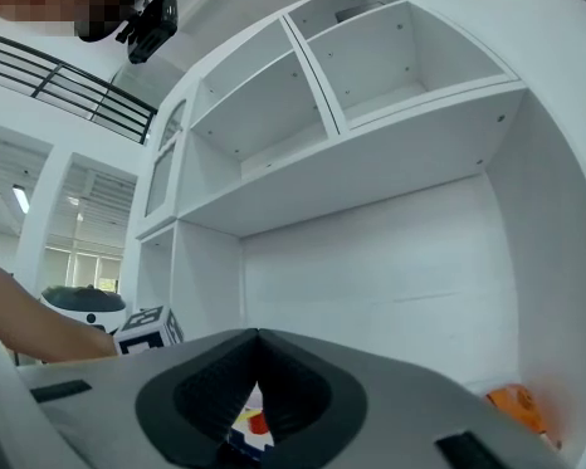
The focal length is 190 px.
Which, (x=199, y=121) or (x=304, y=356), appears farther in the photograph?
(x=199, y=121)

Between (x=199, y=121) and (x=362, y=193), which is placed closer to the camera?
(x=362, y=193)

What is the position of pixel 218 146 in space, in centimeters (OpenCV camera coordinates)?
(-25.0, -30.6, 58.2)

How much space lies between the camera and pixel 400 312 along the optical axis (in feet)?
1.176

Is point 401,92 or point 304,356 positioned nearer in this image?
point 304,356

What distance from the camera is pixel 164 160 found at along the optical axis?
1.755 ft

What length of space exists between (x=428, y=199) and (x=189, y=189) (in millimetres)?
578

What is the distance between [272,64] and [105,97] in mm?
2819

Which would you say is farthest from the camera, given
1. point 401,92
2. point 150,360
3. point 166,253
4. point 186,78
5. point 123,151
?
point 186,78

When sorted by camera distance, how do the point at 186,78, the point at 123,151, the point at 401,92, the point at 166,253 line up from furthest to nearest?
the point at 186,78
the point at 123,151
the point at 166,253
the point at 401,92

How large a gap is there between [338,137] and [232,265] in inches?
17.49

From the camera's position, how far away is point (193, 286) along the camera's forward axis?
0.405m

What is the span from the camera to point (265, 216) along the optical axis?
0.453 metres

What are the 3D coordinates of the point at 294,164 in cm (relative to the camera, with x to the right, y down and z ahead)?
(0.4, -10.4, 27.2)

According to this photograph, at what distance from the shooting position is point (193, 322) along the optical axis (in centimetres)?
38.1

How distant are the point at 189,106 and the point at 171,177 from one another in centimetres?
30.6

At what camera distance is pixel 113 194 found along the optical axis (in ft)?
6.102

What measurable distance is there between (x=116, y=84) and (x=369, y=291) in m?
3.833

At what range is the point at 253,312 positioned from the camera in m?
0.527

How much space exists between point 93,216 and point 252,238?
12.227 ft

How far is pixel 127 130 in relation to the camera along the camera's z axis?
1.675 metres

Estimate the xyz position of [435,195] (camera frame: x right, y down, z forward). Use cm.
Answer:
(30.9, -8.1, 36.6)

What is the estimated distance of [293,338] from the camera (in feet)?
0.315
